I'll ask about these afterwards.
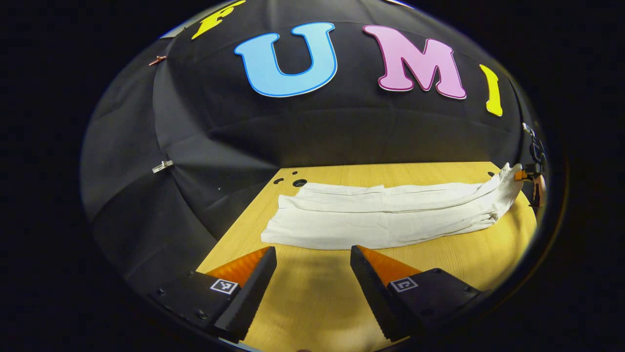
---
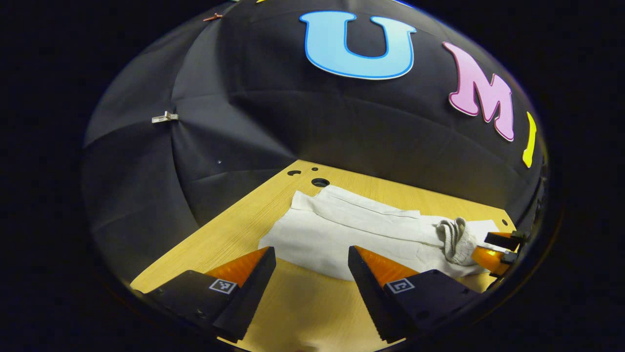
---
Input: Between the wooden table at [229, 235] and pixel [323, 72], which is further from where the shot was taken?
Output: pixel [323, 72]
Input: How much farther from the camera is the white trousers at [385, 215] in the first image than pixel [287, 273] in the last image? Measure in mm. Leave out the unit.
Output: 161
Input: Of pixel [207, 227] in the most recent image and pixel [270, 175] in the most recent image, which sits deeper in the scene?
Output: pixel [270, 175] in the most recent image
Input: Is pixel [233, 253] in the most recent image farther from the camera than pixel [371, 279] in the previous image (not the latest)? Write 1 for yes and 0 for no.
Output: 1
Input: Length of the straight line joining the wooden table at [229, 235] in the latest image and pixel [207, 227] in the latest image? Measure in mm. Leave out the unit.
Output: 57
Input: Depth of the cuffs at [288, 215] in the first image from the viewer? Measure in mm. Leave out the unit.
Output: 418
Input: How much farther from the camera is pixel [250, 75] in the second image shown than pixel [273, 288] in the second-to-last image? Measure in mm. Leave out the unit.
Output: 160
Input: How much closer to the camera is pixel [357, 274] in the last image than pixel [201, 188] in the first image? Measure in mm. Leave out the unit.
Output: 505
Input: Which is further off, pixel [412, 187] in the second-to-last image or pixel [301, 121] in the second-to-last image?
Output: pixel [301, 121] in the second-to-last image
